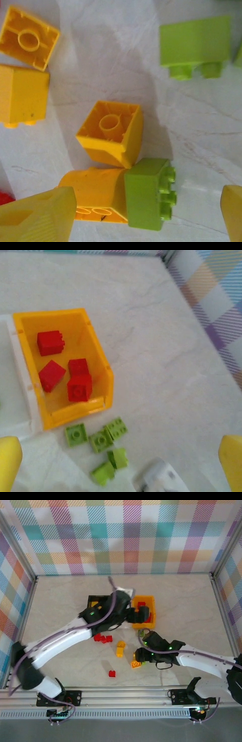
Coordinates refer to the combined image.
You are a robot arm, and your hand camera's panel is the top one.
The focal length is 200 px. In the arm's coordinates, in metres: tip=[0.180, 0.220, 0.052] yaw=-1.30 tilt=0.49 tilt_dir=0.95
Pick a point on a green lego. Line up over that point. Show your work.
Green lego: at (147, 194)
Going straight down, the gripper lands at: (154, 186)
Offset right in the image ≈ -0.004 m
Offset up in the image ≈ -0.005 m
Image right, in the arm's axes = (cos(yaw), sin(yaw)) = (cos(-1.30), sin(-1.30)) = (0.267, -0.964)
Image up, in the arm's axes = (-sin(yaw), cos(yaw)) = (0.964, 0.267)
Move = offset right * image right + offset up * image up = -0.004 * (0.267, -0.964) + (-0.005) * (0.964, 0.267) = (-0.006, 0.003) m
Target = tip + move = (0.180, 0.220) + (-0.006, 0.003) = (0.174, 0.223) m
Length of the move = sqrt((-0.006)^2 + 0.003^2) = 0.007 m
Lined up before the move (within 0.02 m)? 0.007 < 0.02, so yes
